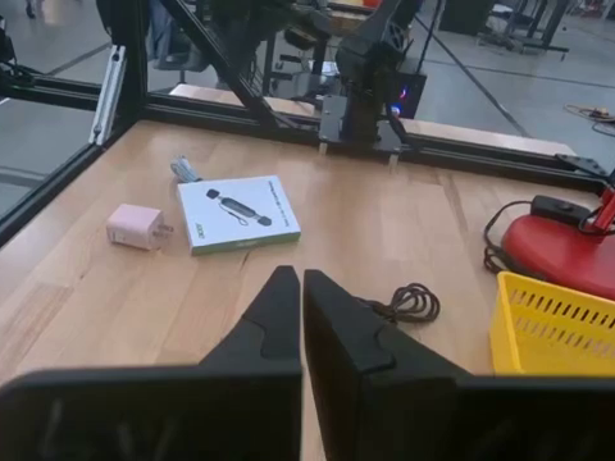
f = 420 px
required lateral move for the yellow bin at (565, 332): right
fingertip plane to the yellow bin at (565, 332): 8.2 inches
